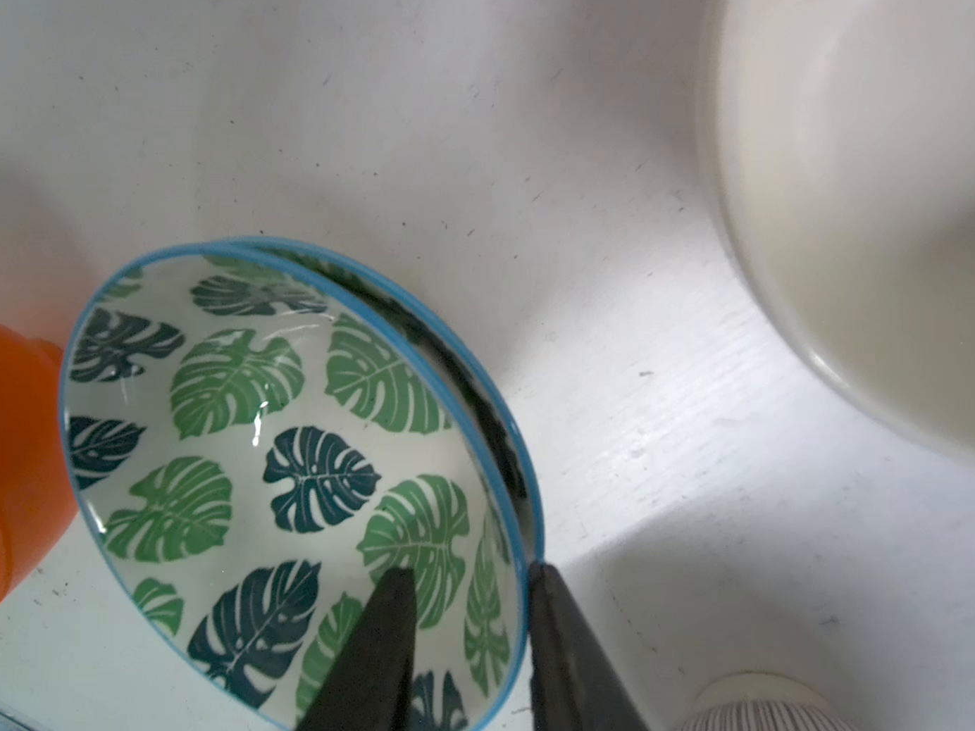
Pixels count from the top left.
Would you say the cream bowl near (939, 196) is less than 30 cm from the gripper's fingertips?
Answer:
Yes
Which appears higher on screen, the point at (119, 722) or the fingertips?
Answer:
In the photo, the fingertips appear higher than the point at (119, 722).
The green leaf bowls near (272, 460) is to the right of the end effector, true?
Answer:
No
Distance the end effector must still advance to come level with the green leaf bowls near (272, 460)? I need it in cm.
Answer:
Around 5.6 cm to go.
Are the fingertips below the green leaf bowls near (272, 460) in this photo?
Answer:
Yes.
